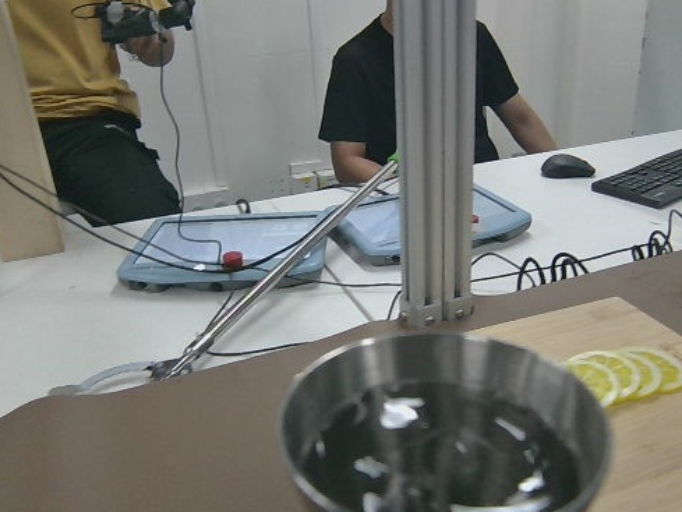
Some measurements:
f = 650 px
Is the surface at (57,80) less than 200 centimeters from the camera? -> Yes.
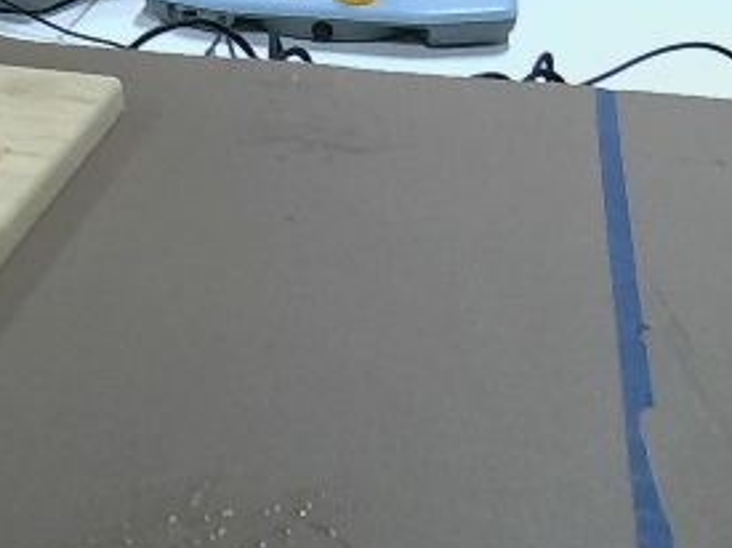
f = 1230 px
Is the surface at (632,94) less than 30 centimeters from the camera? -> No.
